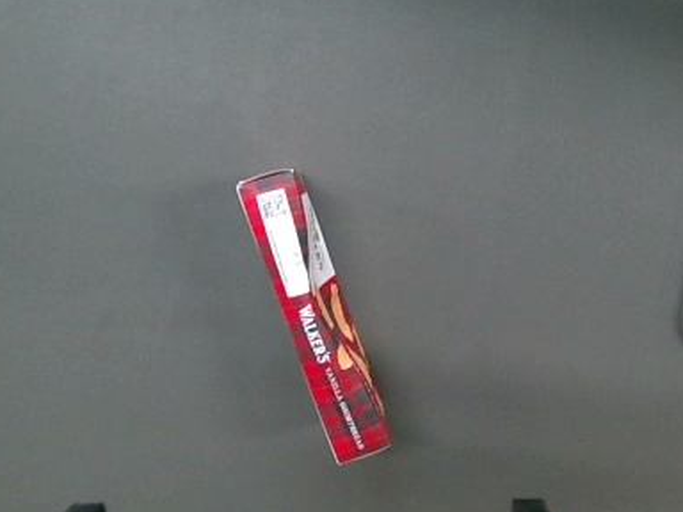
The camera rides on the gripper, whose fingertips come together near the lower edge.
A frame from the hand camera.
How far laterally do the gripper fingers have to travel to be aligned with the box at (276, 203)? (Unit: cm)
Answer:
4.0 cm left
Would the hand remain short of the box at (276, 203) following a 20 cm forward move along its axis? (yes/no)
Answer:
Yes
